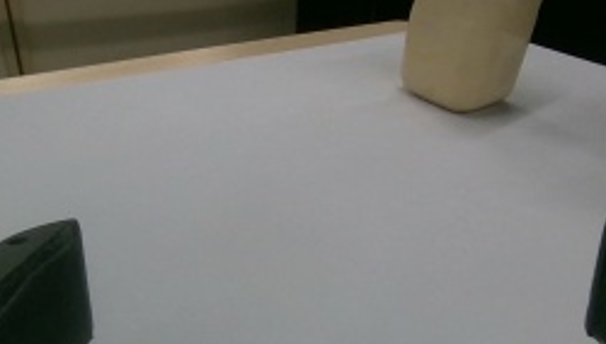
[request] Depth check: is the distant cup at (473, 32) in front of pixel (439, 204) from the camera's point of view? (Y/N)
[reply] N
[request] Which is nearest the camera out of pixel (47, 110) and pixel (71, 202)?
[reply] pixel (71, 202)
[request] From the camera's point of view, which is nearer: pixel (379, 204) or pixel (469, 272)?
[reply] pixel (469, 272)
[request] Of pixel (527, 236) and pixel (488, 110), which one is farther from the camera?
[reply] pixel (488, 110)
[request] how far is it pixel (488, 110) to the distant cup at (473, 32)
[reply] ~8.2 cm
